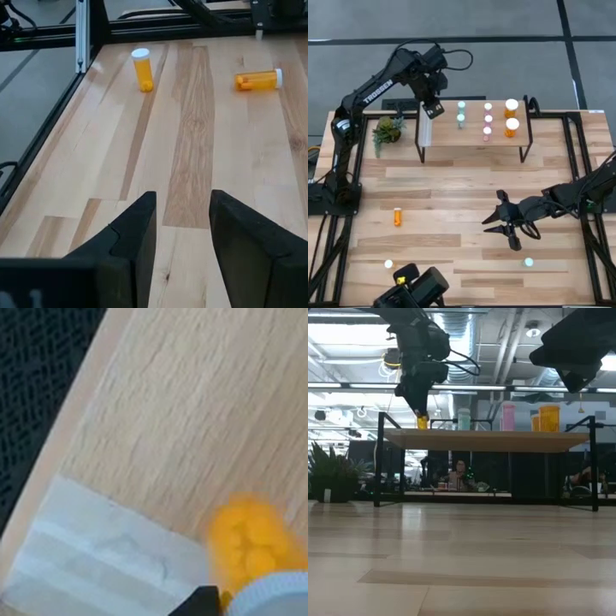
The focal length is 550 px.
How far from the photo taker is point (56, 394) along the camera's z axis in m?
0.593

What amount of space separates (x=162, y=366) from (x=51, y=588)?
7.4cm

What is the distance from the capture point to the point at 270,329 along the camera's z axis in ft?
0.516

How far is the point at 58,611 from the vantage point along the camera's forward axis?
0.167 meters

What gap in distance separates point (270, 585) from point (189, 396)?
8.3cm

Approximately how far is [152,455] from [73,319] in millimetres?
455

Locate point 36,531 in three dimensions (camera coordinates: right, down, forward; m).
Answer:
(-0.034, 0.021, 0.168)

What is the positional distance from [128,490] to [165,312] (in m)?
0.052

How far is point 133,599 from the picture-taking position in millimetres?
164

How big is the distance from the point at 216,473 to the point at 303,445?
27mm

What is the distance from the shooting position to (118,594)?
6.47 inches

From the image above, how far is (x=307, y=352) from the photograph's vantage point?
0.156m

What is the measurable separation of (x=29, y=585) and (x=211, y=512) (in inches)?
2.33

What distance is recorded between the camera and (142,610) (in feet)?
0.536

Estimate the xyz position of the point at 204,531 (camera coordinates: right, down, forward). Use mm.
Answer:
(15, 21, 160)

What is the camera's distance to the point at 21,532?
0.174 meters

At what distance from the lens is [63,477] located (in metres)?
0.167

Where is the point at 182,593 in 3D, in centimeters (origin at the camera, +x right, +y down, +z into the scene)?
(0.9, 3.9, 16.1)
